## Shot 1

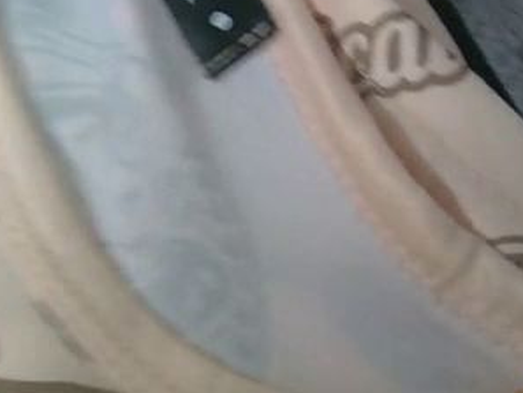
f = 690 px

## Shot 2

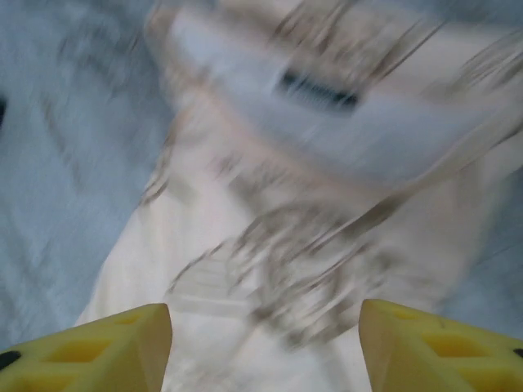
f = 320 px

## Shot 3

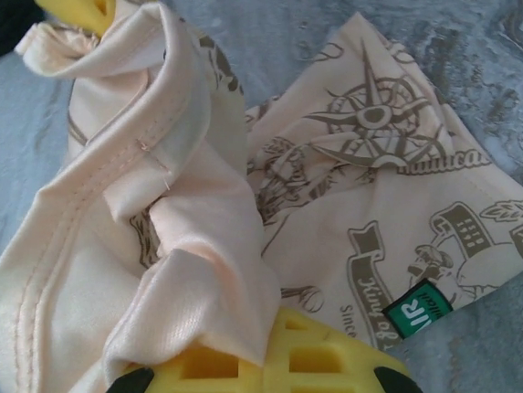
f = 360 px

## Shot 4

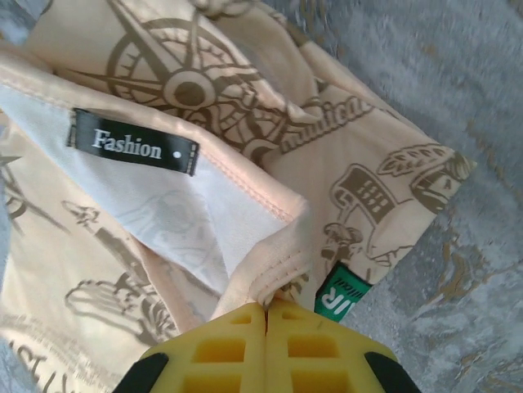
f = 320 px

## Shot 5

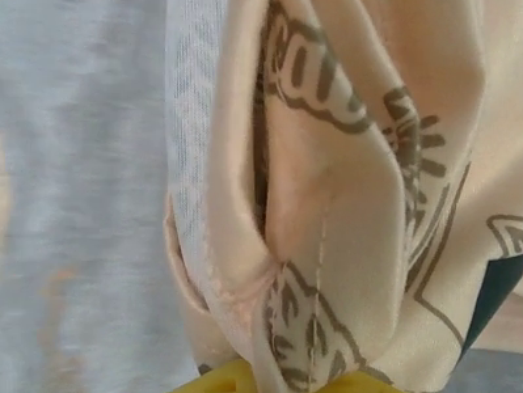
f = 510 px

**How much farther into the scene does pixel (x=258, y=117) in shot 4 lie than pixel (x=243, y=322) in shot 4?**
8.0 centimetres

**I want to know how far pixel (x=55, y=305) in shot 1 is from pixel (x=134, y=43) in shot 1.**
4.8 centimetres

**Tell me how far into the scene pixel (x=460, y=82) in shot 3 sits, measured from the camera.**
26.2 centimetres

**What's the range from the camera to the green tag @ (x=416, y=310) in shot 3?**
21.4 centimetres

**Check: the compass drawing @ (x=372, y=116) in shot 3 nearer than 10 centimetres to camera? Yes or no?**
no

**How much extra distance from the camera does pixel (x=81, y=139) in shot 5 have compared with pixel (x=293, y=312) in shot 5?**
7.1 centimetres

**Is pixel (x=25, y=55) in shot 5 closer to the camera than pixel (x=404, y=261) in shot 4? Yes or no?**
yes

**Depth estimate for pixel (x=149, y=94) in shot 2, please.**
26.7 centimetres

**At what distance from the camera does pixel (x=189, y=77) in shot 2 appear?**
21.0 centimetres

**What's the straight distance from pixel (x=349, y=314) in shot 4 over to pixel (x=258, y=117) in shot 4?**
12.2 centimetres

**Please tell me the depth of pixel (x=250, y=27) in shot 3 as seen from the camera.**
32.2 centimetres

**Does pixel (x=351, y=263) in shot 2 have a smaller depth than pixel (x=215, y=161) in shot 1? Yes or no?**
no

